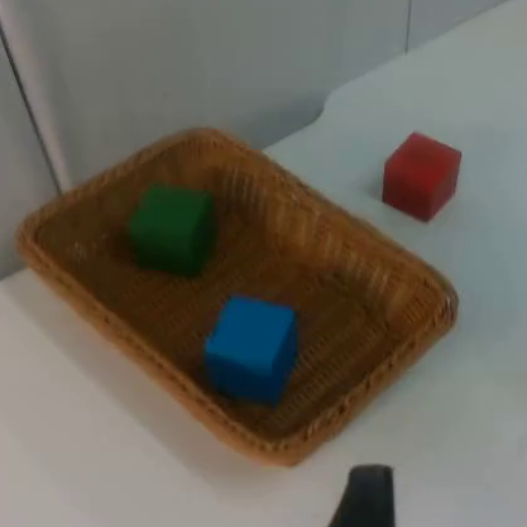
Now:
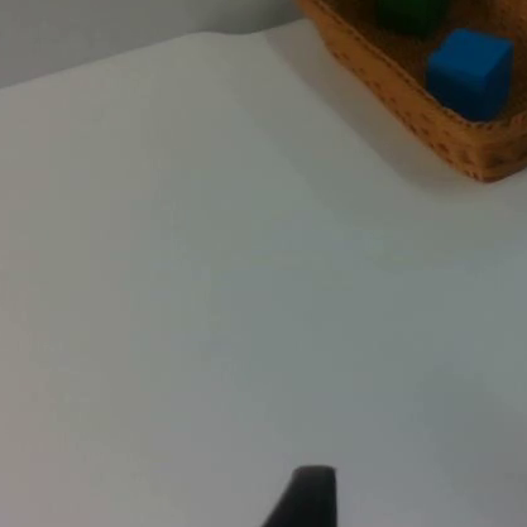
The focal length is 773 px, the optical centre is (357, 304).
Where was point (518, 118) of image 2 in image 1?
[315, 427]
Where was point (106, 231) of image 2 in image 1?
out of view
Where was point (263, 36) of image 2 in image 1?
[2, 287]
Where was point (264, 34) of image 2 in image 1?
[4, 285]
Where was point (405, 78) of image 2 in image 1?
[180, 384]
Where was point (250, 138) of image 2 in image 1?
[3, 450]
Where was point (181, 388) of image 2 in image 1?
out of view
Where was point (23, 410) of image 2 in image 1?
out of view
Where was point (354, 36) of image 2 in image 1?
[112, 324]
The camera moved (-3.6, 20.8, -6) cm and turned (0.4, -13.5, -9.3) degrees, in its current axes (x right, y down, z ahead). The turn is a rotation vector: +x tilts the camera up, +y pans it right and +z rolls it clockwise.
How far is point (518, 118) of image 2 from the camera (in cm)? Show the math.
In image 1: (315, 427)
Lens distortion: small
Without the rotation = (315, 427) rotated by (-0.4, 13.5, 9.3) degrees = (478, 440)
Parallax in y = 440 - 118 = 322 px
Pixels from centre = 440 - 304 = 136 px
Depth = (focal length * move down - pixels from centre * move ahead) / parallax = (773 * 20.8 - 136 * (-6)) / 322 = (16078.4 - (-816)) / 322 = 16894.4 / 322 = 52.5 cm
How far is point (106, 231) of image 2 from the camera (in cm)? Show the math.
In image 1: out of view, so can't triangulate
Depth ≈ 56.7 cm
